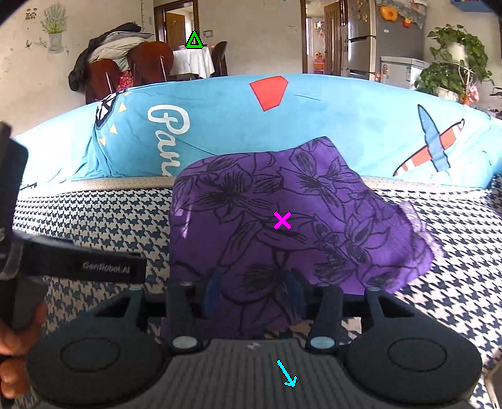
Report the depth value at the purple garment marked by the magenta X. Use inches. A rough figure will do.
9 inches
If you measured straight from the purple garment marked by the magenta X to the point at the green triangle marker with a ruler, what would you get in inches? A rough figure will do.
174 inches
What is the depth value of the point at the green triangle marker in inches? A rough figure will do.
124 inches
